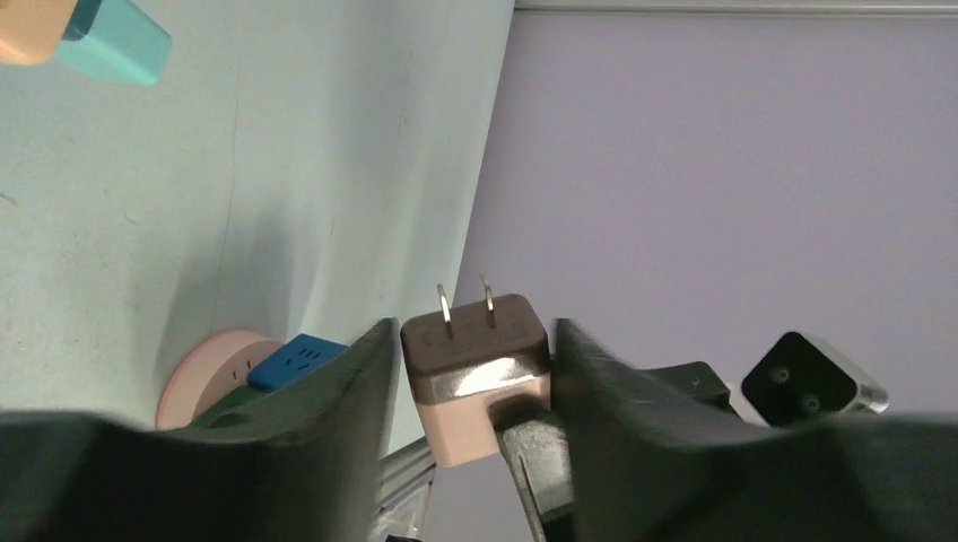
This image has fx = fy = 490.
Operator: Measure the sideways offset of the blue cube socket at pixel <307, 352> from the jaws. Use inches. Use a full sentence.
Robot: For the fingers to line up with the blue cube socket at pixel <307, 352>, the hand should shift 4.9 inches left.
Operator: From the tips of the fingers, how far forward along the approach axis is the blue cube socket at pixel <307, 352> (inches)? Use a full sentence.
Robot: Moving straight along its axis, the tool tip reaches the level of the blue cube socket at pixel <307, 352> after 3.9 inches.
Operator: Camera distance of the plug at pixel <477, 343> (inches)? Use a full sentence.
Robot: The camera sees the plug at pixel <477, 343> at a depth of 5.4 inches.
